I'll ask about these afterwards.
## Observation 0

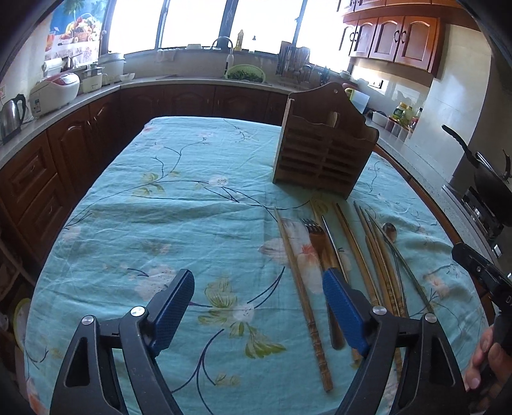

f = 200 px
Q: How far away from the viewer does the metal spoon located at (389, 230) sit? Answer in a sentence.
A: The z-distance from the camera to the metal spoon located at (389, 230) is 27.8 cm.
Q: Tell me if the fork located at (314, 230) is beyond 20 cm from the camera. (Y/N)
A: Y
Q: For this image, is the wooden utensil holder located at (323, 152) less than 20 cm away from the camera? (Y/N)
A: N
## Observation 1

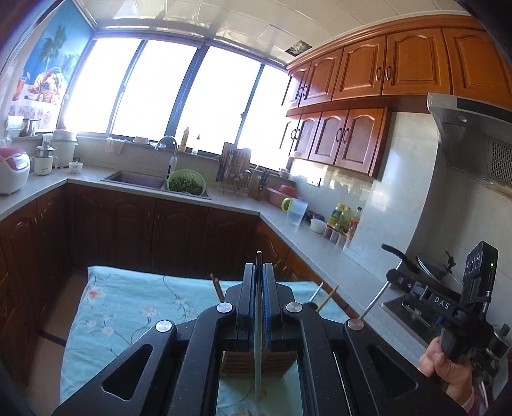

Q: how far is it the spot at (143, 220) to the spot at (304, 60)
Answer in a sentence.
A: The vector from the spot at (143, 220) to the spot at (304, 60) has a length of 191.9 cm.
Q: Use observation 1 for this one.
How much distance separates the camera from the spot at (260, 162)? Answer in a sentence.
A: The range from the camera to the spot at (260, 162) is 203.3 cm.
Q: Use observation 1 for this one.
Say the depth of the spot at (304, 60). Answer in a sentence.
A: The camera is separated from the spot at (304, 60) by 137.2 cm.
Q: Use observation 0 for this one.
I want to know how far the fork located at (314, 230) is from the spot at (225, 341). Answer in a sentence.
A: A string stretched from the fork located at (314, 230) to the spot at (225, 341) would measure 18.1 cm.
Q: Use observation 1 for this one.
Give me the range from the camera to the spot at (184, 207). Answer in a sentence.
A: The distance from the camera to the spot at (184, 207) is 120.2 cm.
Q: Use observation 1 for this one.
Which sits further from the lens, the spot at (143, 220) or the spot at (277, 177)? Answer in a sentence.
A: Between the spot at (143, 220) and the spot at (277, 177), the one that lies farther from the camera is the spot at (277, 177).
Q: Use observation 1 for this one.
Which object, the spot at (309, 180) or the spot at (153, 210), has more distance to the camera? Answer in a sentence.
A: Ranking the spot at (309, 180) and the spot at (153, 210) by depth, the farther comes out as the spot at (309, 180).
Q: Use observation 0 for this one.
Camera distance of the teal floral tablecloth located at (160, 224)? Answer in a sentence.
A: The estimated depth of the teal floral tablecloth located at (160, 224) from the camera is 21.7 cm.
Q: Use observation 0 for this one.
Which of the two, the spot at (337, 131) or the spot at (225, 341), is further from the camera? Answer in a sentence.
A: In terms of distance to the camera, between the spot at (337, 131) and the spot at (225, 341) the larger belongs to the spot at (337, 131).
